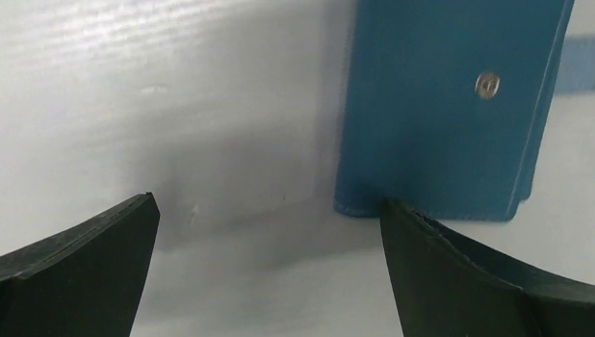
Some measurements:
Judging by depth only, is the holder at (447, 65) nearer to the viewer than point (491, 290)? Answer: Nope.
For this image, determine the depth of point (590, 83). I need it in millimetres. Answer: Roughly 166 mm.
What distance is point (537, 284) from the camera at (millimetres)? Answer: It's 75 mm away.
Determine the distance from point (544, 294) to the holder at (447, 65). I need it in millimetres. Answer: Just about 96 mm.
what depth is point (8, 63) at
I need it in millimetres. Answer: 137 mm from the camera.
